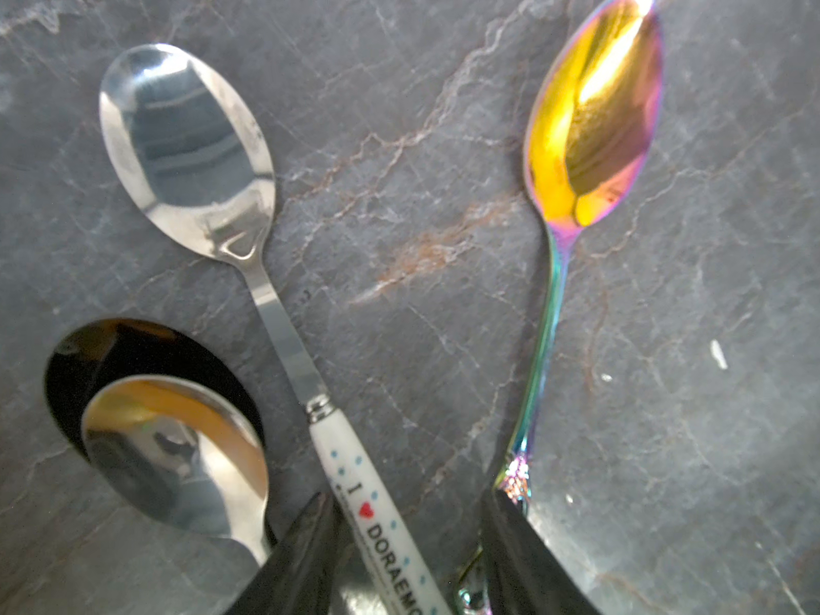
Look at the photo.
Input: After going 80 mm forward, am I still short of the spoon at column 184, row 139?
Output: nope
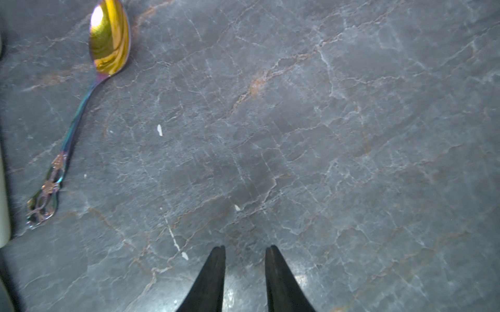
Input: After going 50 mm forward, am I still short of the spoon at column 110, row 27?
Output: yep
